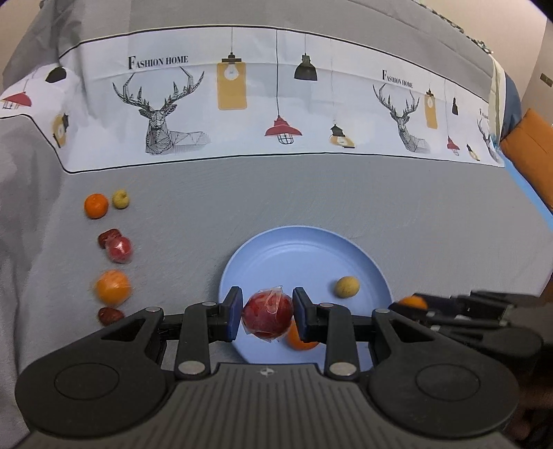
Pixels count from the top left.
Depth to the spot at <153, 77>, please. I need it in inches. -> about 16.5 in
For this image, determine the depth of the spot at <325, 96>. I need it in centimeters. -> about 52.9 cm
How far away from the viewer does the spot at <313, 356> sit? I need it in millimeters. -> about 244 mm
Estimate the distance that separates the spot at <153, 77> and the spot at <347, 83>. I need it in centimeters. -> about 44.5 cm
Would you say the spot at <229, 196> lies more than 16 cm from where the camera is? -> yes
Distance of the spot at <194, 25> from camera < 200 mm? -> no
